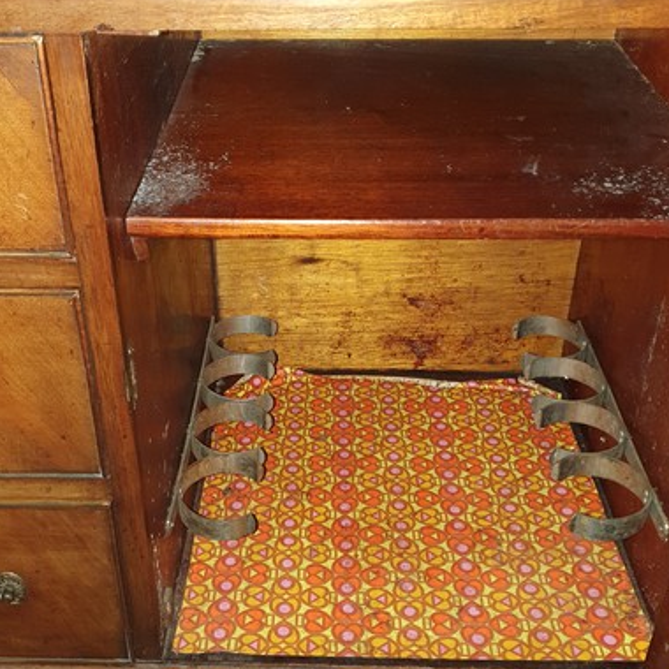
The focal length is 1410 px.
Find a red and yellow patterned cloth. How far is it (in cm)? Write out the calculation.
Location: (407, 532)
Edges: (203, 511), (618, 553)
Size in the image = √((618 - 203)² + (553 - 511)²) = 417 px
Actual size ≈ 40.5 cm
Distance from the camera = focal length · actual size / size in the image = 1410 · 40.5 / 417 = 136.9 cm
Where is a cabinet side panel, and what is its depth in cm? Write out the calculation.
Location: (150, 282)
Edges: (134, 39), (150, 652)
Size in the image = √((150 - 134)² + (652 - 39)²) = 613 px
Actual size ≈ 52.0 cm
Distance from the camera = focal length · actual size / size in the image = 1410 · 52.0 / 613 = 119.6 cm
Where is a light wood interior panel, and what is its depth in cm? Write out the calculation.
Location: (396, 300)
Edges: (220, 296), (569, 300)
Size in the image = √((569 - 220)² + (300 - 296)²) = 349 px
Actual size ≈ 39.6 cm
Distance from the camera = focal length · actual size / size in the image = 1410 · 39.6 / 349 = 160.0 cm
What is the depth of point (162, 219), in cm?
107.0
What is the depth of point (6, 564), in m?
1.181
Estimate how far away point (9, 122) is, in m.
0.985
